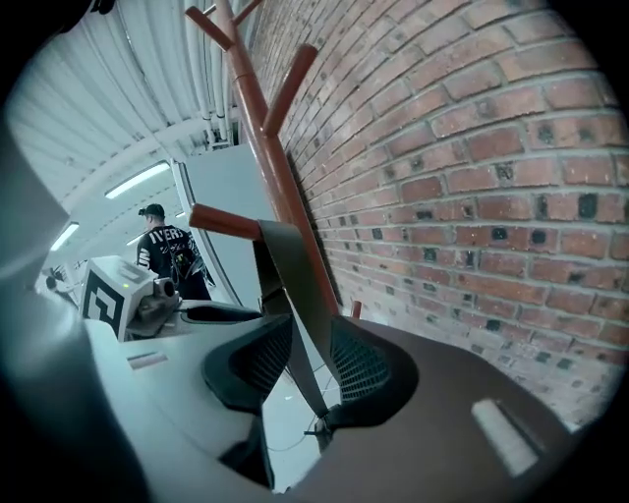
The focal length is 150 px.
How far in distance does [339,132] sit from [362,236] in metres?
0.39

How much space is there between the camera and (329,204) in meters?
0.66

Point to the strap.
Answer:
(296, 296)

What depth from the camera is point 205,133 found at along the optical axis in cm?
169.3

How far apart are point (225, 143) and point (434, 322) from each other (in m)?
2.88

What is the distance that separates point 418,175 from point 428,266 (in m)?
0.25

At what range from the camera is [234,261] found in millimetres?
641

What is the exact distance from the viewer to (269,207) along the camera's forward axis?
2.289 feet

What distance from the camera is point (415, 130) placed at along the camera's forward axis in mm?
239

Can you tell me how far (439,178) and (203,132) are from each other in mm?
2913

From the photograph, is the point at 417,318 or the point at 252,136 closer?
the point at 252,136

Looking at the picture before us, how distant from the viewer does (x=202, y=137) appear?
174.9cm

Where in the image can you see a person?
(168, 256)

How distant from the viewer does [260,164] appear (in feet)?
0.44

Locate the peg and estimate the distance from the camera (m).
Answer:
[225, 221], 0.106 m

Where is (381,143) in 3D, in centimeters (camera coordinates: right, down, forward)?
(17.7, -27.5, 32.8)

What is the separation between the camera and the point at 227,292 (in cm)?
63.7

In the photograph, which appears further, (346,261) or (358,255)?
(346,261)

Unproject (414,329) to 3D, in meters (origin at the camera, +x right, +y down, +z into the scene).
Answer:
(0.393, 0.329, 0.479)
